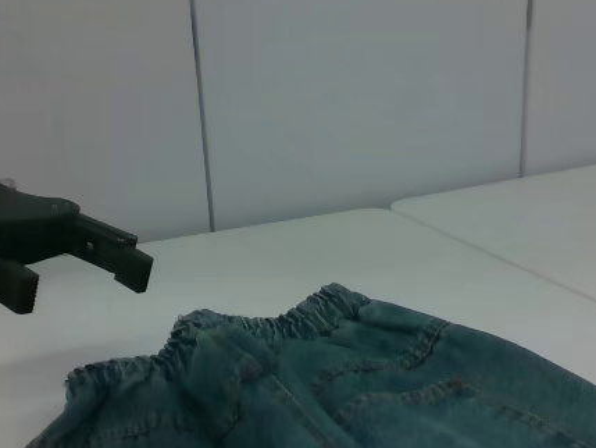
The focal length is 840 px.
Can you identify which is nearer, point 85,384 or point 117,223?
point 85,384

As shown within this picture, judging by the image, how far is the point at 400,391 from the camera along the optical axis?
49.5 centimetres

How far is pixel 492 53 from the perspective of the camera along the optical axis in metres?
0.915

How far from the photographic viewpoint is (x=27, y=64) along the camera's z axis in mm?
749

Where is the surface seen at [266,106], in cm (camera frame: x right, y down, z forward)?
(-3.2, -11.7, 84.0)

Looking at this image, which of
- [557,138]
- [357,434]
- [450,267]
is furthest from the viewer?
[557,138]

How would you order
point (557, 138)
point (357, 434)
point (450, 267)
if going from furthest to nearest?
point (557, 138), point (450, 267), point (357, 434)

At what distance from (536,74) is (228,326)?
22.66 inches

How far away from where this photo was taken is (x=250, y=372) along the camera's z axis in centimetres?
46.5

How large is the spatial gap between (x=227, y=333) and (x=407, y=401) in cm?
11.3

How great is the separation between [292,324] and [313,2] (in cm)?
37.5

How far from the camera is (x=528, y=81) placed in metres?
0.944

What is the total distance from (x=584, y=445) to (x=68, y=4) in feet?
1.831

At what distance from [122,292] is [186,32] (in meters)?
0.254

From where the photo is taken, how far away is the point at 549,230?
0.811m

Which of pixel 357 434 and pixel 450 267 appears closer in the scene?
pixel 357 434

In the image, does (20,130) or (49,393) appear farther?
(20,130)

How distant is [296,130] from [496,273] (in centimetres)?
26.5

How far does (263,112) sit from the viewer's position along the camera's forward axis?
842 millimetres

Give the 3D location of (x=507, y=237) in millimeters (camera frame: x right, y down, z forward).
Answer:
(197, 13, 799)

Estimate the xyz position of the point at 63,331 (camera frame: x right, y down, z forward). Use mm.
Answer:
(-179, 82, 636)

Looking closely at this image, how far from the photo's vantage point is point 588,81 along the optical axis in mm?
974

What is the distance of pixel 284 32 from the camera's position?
0.822m
